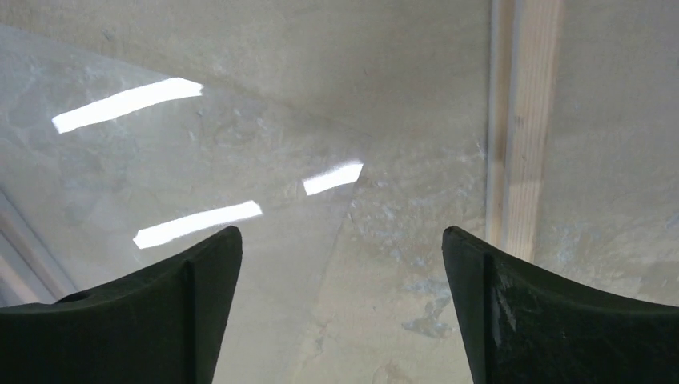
<question>How far back from pixel column 576, row 311 is pixel column 94, row 258 along the optical axis, in centimetres?</question>
<answer>17.9</answer>
<question>How far is pixel column 584, row 229 from me, looking through this camera, in centimetres?</question>
<answer>19.0</answer>
<question>how far away is pixel column 222, row 30 from the camera in this shot
Use centimetres.</question>
<answer>15.6</answer>
<question>Next: depth of pixel column 141, row 92 minus depth of pixel column 437, row 19. Use centimetres.</question>
<answer>3.0</answer>
